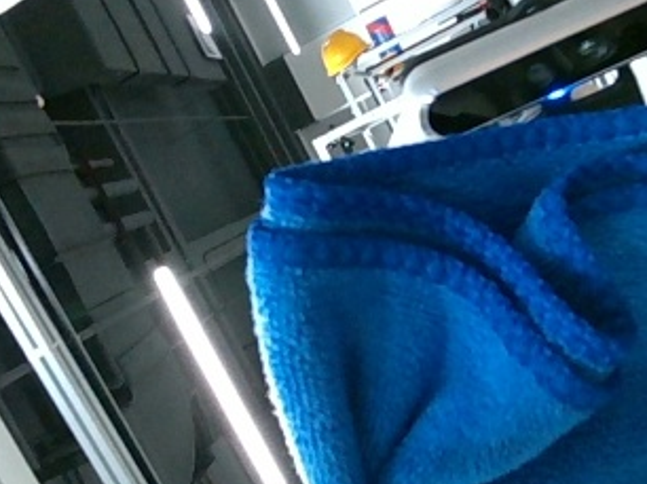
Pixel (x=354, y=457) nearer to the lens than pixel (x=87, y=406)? Yes.
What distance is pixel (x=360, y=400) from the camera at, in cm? 13.8 centimeters.
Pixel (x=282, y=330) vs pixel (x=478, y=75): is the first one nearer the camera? Yes.
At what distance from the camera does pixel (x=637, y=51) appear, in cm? 22.5 centimeters.
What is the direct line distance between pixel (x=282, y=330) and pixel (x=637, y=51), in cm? 14.9 centimeters.
